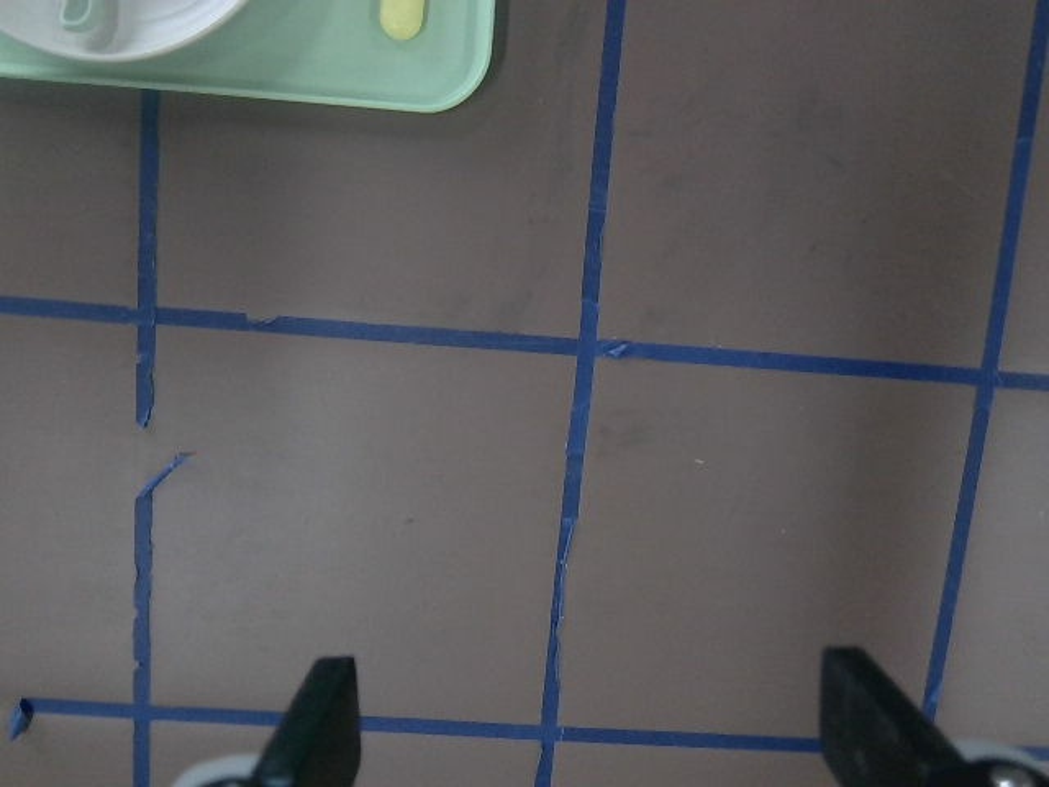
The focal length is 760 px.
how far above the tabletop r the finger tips 28.1cm.
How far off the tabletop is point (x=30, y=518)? 0.0cm.
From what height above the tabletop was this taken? 42.9cm.
